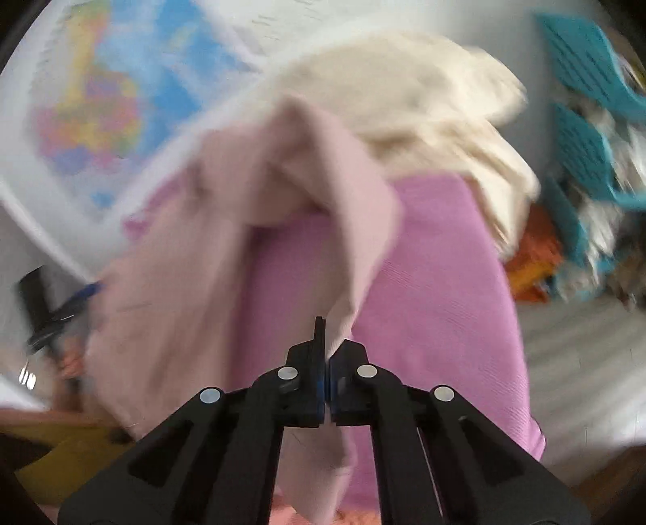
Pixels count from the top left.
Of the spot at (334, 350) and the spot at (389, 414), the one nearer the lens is the spot at (389, 414).
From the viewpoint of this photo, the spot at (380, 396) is 0.066 meters away.
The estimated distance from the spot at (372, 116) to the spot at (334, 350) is 0.262 meters.
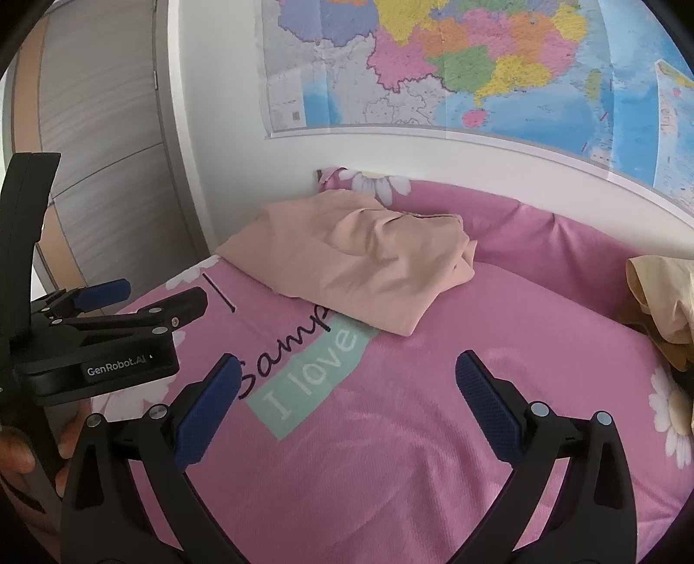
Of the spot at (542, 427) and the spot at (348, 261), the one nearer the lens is the spot at (542, 427).
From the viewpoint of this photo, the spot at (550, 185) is 0.273 meters away.
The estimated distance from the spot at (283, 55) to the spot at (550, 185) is 0.613 meters.
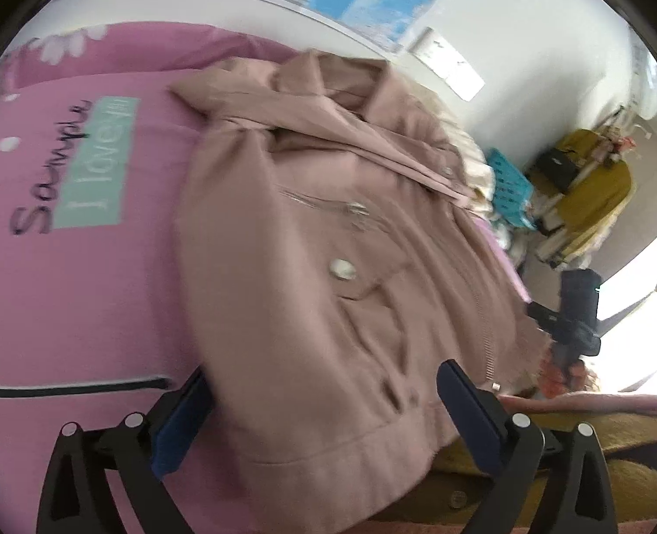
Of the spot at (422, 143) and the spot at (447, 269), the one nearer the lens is the spot at (447, 269).
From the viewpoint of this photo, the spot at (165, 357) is 0.110 meters away.
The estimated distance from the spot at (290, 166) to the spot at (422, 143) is 0.280 meters.
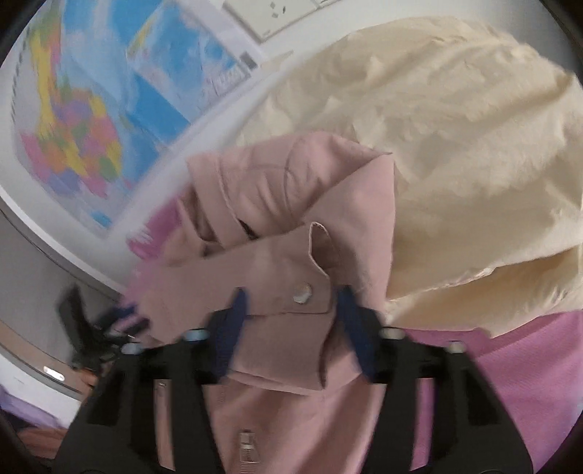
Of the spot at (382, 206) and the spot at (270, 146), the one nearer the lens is the spot at (382, 206).
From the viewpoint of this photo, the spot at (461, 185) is 0.115 meters away.
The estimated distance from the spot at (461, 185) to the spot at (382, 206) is 0.062 meters.
